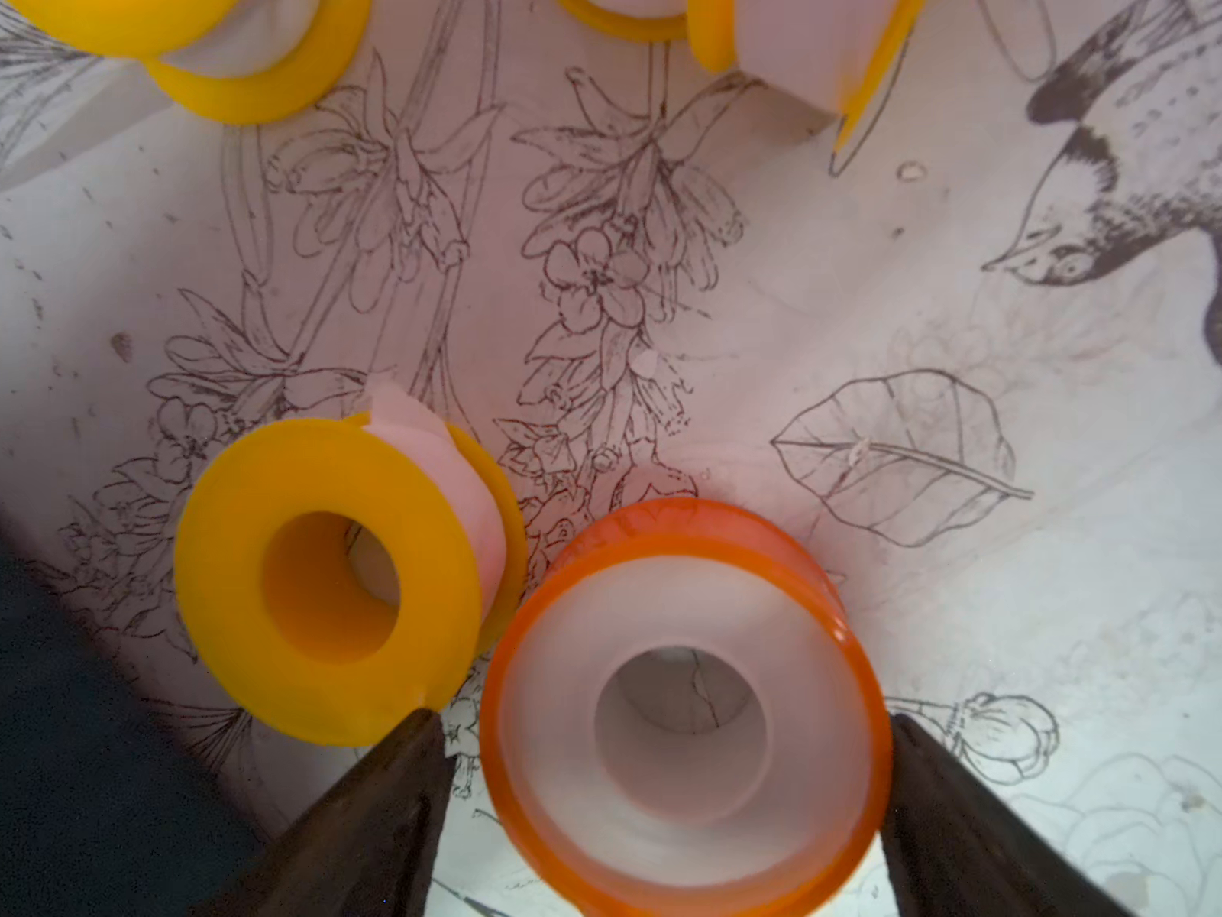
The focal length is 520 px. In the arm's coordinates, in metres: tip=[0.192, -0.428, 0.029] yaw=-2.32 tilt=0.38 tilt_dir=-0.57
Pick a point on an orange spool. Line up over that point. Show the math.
Orange spool: at (680, 716)
Spot straight below the gripper: (668, 691)
Gap right in the picture ≈ 0.003 m
Gap up in the picture ≈ -0.004 m
Picture right, in the arm's axes = (cos(yaw), sin(yaw)) = (cos(-2.32), sin(-2.32)) = (-0.681, -0.732)
Picture up, in the arm's axes = (-sin(yaw), cos(yaw)) = (0.732, -0.681)
Move = gap right × picture right + gap up × picture up = 0.003 × (-0.681, -0.732) + (-0.004) × (0.732, -0.681) = (-0.005, 0.001) m
New position = tip + move = (0.192, -0.428) + (-0.005, 0.001) = (0.187, -0.427) m
Distance to move = √((-0.005)² + 0.001²) = 0.005 m
Already lined up (within 0.02 m)? 0.005 < 0.02, so yes
